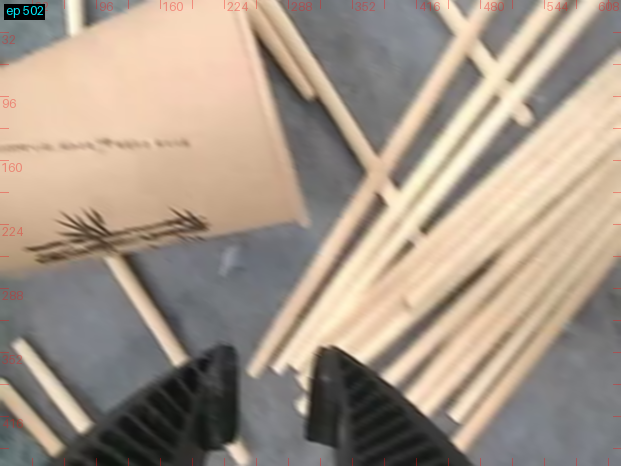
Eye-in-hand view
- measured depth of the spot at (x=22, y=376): 23 cm
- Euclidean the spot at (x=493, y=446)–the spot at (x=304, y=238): 11 cm
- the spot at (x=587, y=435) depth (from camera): 25 cm
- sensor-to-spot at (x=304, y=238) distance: 23 cm
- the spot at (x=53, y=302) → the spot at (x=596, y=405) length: 20 cm
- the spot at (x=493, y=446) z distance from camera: 24 cm
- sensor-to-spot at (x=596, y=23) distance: 23 cm
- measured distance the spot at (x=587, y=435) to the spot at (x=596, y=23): 15 cm
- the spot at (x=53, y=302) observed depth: 22 cm
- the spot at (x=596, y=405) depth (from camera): 24 cm
